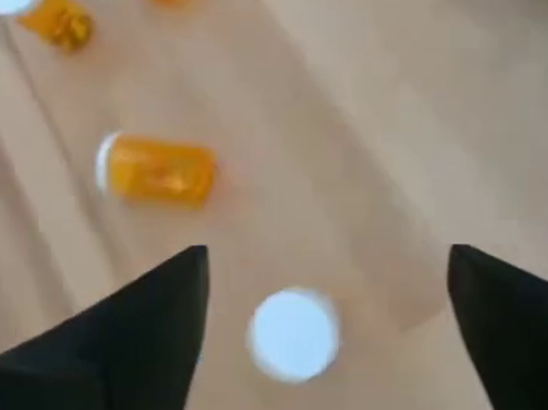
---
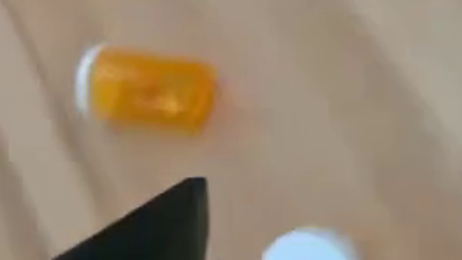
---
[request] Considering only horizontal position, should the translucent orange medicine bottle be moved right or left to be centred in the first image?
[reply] right
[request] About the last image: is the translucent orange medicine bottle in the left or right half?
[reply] left
